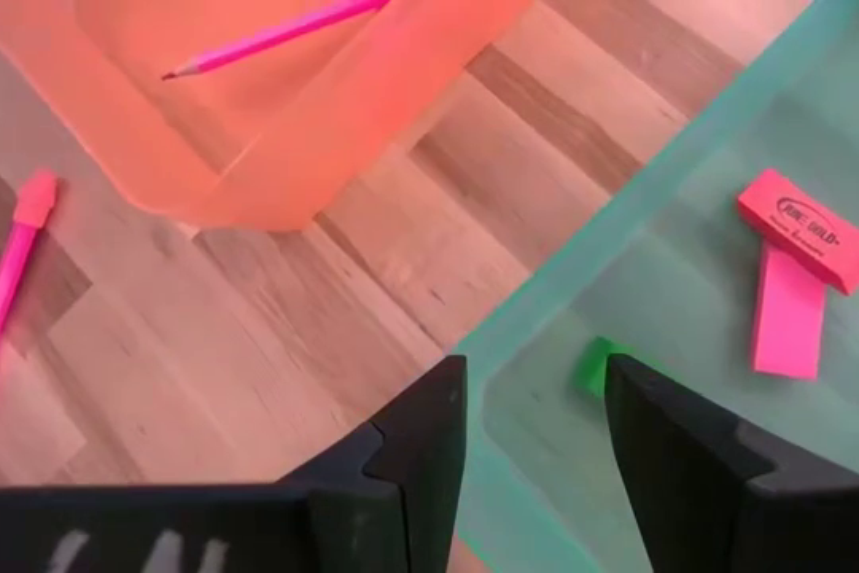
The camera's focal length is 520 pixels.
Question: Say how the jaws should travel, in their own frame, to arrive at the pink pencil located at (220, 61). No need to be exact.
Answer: 13cm left, 7cm up, 15cm forward

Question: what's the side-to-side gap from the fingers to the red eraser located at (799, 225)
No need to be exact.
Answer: 10cm right

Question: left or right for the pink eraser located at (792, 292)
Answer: right

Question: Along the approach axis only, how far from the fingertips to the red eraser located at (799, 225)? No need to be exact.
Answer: about 8cm

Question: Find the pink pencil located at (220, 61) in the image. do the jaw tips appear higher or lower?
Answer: lower

